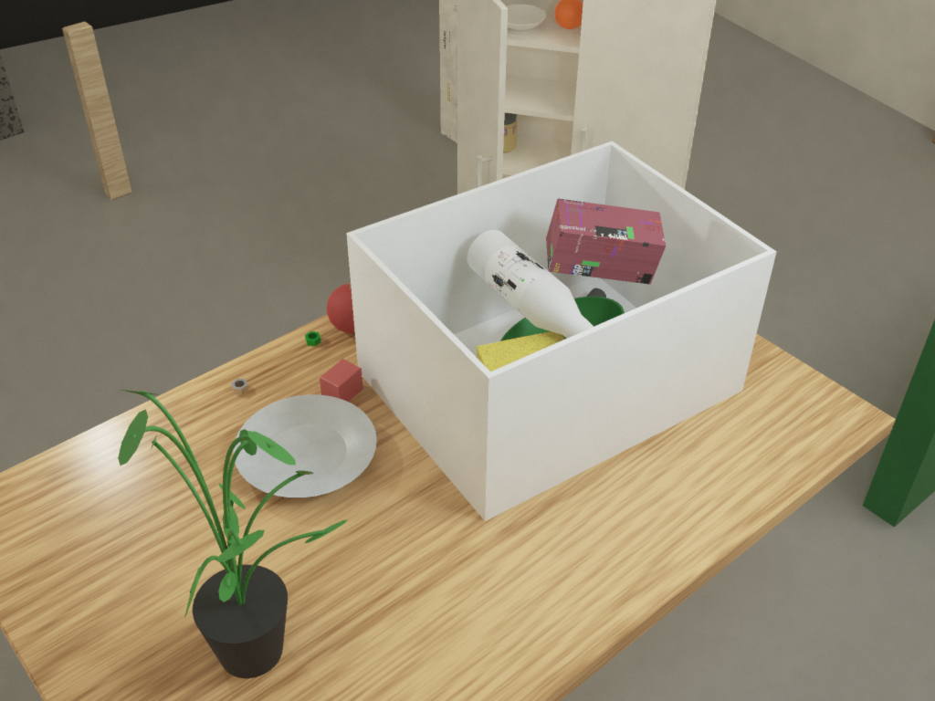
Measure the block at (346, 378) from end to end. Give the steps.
True size ~ 5.4 cm
Opposite edges: (326, 395), (359, 368)
Size in the image = sqrt((359 - 326)**2 + (395 - 368)**2) = 43 px
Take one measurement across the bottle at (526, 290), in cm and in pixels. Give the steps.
True size ~ 5.9 cm
Opposite edges: (513, 306), (546, 269)
Size in the image = sqrt((546 - 513)**2 + (306 - 269)**2) = 50 px
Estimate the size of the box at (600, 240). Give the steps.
True size ~ 13.9 cm
Opposite edges: (547, 234), (664, 249)
Size in the image = sqrt((664 - 547)**2 + (249 - 234)**2) = 118 px
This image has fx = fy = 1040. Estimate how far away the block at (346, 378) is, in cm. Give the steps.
Distance from the camera = focal length * true size / size in the image = 1040 * 5.4 / 43 = 130.6 cm
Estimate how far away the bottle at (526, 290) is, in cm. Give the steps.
Distance from the camera = focal length * true size / size in the image = 1040 * 5.9 / 50 = 122.7 cm
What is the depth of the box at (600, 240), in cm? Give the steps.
Distance from the camera = focal length * true size / size in the image = 1040 * 13.9 / 118 = 122.5 cm
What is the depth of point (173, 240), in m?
2.934
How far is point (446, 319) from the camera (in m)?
1.397
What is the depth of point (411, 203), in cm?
308.6
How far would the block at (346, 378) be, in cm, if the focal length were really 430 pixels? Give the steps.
Distance from the camera = focal length * true size / size in the image = 430 * 5.4 / 43 = 54.0 cm
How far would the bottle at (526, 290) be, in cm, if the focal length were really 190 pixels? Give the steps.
Distance from the camera = focal length * true size / size in the image = 190 * 5.9 / 50 = 22.4 cm
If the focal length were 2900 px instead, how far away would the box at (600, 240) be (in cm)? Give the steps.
Distance from the camera = focal length * true size / size in the image = 2900 * 13.9 / 118 = 341.6 cm
